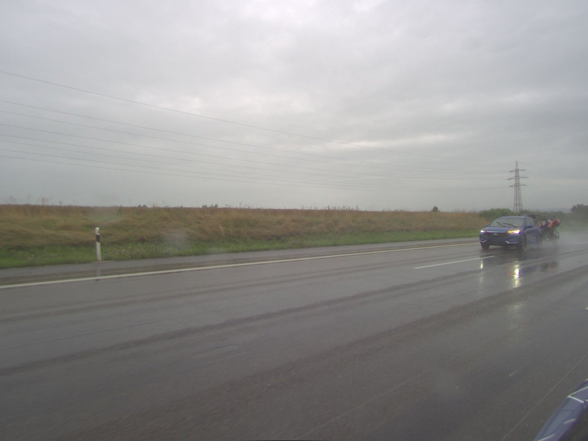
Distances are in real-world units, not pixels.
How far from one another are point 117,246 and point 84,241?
1226 mm

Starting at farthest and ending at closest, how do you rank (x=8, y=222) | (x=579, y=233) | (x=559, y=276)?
1. (x=579, y=233)
2. (x=8, y=222)
3. (x=559, y=276)

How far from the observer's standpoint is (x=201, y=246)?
17515 millimetres

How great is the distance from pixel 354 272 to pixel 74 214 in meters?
14.6

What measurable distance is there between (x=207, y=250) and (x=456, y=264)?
30.5 ft

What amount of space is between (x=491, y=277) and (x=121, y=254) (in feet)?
38.5

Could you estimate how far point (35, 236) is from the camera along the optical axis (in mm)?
13880

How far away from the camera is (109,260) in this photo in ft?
41.0

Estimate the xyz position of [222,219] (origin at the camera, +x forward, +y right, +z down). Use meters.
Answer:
(20.88, -4.14, -0.06)

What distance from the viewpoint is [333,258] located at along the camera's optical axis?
517 inches

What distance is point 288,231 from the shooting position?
22062 millimetres

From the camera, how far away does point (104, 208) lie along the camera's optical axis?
71.6 feet

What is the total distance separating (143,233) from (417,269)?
11.9 m

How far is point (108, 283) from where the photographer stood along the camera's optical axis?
8006 millimetres

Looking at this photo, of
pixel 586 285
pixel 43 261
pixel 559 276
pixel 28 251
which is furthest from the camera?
pixel 28 251

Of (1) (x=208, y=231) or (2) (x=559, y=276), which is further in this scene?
(1) (x=208, y=231)

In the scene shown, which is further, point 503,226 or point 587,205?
point 587,205

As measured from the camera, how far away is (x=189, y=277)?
8.77 metres

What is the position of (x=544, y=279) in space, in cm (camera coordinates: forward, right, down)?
(897, 605, 137)

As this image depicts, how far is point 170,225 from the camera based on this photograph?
17.8m

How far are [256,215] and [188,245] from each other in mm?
7589

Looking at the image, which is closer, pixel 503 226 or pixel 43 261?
pixel 43 261

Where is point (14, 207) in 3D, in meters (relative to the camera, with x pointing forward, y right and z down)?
(18.89, -14.74, -0.69)
